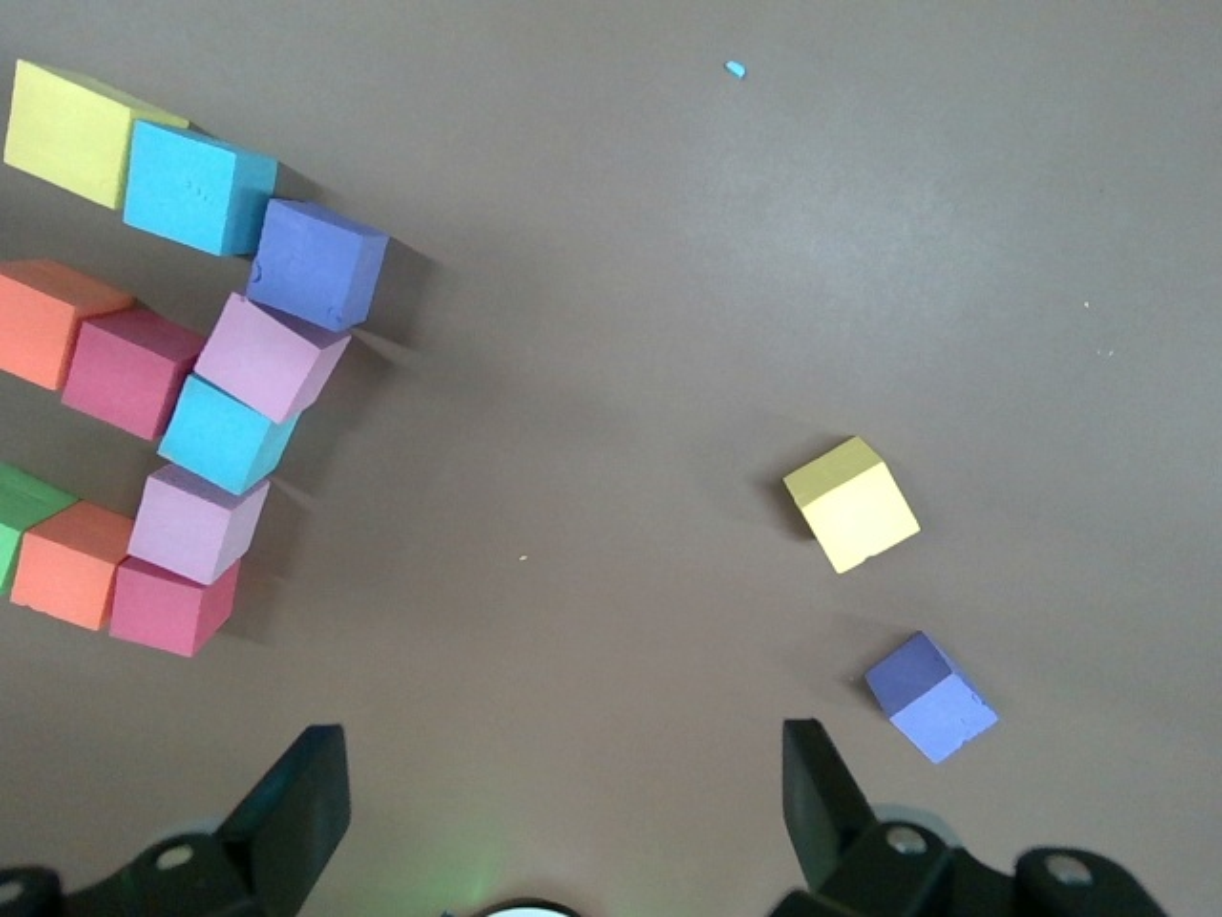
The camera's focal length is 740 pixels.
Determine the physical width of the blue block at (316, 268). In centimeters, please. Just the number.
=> 7.2
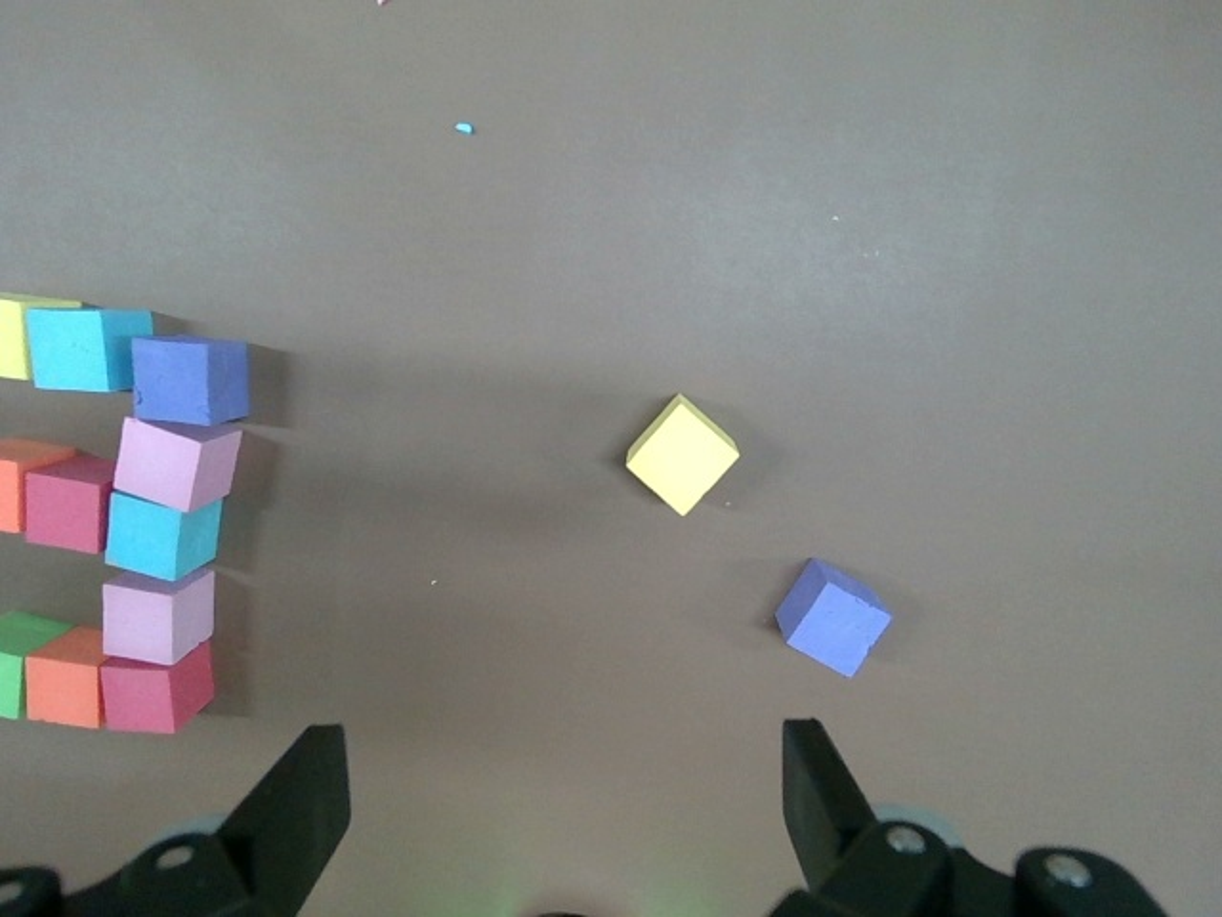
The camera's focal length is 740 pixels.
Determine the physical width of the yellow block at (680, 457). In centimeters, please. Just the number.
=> 6.3
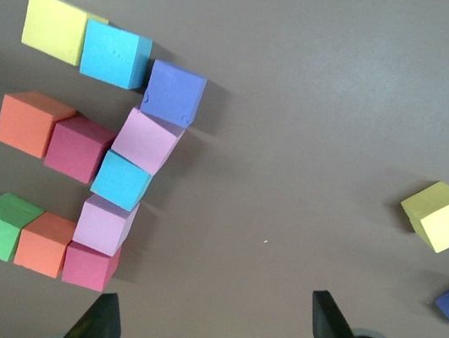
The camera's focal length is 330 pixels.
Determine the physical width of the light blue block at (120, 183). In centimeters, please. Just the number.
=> 6.1
